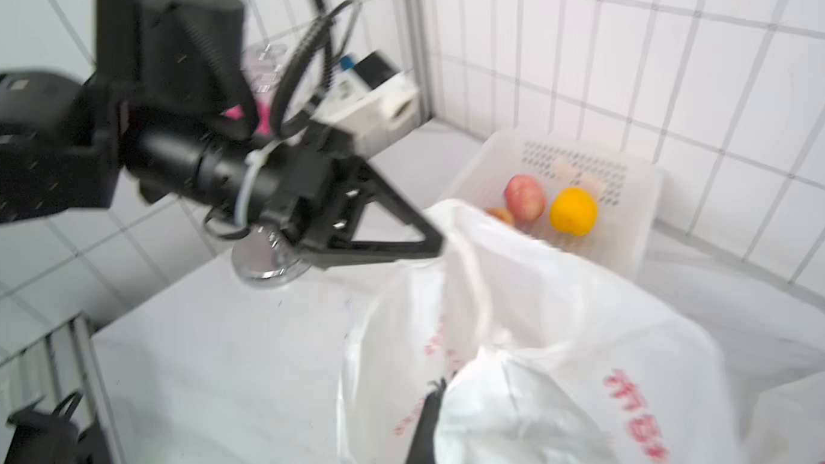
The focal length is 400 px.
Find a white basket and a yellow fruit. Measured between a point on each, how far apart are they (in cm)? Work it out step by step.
White basket: pixel (564, 164), depth ≈ 66.1 cm
Yellow fruit: pixel (572, 209), depth ≈ 61.1 cm
Difference in the image plane ≈ 6.6 cm
Depth difference = 66.1 - 61.1 = 5.0 cm
Distance = √(difference in the image plane² + depth difference²) = √(6.6² + 5.0²) = 8.3 cm
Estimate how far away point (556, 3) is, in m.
0.64
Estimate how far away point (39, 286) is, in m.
0.58
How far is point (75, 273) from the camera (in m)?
0.61
